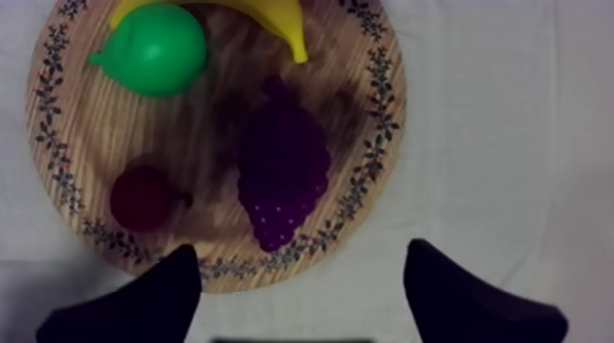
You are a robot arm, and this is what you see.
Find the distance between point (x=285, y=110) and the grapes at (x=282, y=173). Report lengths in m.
Close to 0.041 m.
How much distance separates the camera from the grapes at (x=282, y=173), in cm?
About 22.9 cm.
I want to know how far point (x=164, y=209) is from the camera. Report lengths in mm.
Its depth is about 225 mm.
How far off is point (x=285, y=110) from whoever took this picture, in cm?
Point (x=285, y=110) sits about 22.7 cm away.
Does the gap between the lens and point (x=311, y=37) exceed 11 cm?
Yes.
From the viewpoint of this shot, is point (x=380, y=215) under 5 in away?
No.
